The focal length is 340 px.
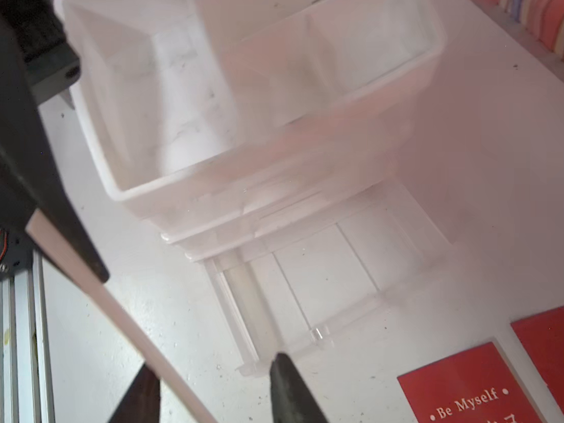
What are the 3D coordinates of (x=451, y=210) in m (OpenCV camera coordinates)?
(0.186, -0.004, 0.431)

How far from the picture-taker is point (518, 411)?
0.36m

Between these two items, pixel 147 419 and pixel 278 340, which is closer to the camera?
pixel 147 419

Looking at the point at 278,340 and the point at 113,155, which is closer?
the point at 113,155

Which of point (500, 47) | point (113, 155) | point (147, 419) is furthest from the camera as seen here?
point (500, 47)

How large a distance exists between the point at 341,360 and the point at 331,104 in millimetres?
260

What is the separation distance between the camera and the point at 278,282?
415 millimetres

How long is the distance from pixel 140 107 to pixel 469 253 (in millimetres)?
366

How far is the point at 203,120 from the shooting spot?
256 mm

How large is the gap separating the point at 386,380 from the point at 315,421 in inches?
13.22

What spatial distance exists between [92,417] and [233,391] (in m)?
0.17

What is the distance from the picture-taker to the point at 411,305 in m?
0.40

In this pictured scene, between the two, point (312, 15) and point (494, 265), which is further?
point (494, 265)

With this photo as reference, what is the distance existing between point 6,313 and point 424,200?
557 mm

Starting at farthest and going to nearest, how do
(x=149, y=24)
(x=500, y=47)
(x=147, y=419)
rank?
(x=500, y=47)
(x=149, y=24)
(x=147, y=419)

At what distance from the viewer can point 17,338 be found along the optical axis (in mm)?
411

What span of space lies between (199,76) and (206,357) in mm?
286

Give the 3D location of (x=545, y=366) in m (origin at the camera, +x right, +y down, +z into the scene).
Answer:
(0.234, 0.129, 0.377)

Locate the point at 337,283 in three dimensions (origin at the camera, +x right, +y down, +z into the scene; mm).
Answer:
(57, 73, 411)

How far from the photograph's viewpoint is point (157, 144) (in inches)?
9.89

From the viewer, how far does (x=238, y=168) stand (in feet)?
0.80

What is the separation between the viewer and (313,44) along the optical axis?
0.807 feet

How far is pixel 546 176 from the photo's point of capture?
0.44 metres
